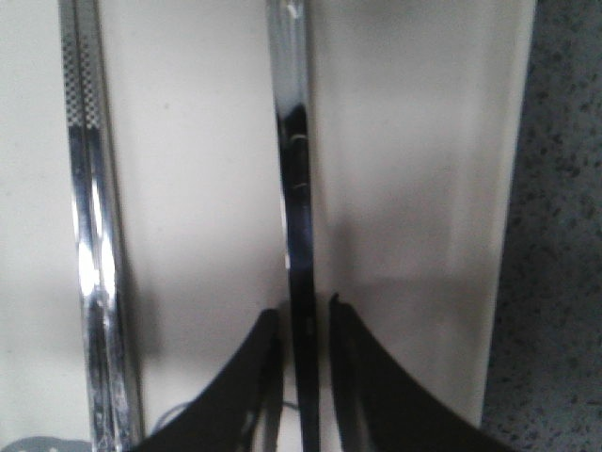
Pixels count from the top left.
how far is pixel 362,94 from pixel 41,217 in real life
0.09 meters.
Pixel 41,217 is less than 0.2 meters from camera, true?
Yes.
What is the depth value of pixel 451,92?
0.12 meters.
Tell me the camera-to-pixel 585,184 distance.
0.12 meters.
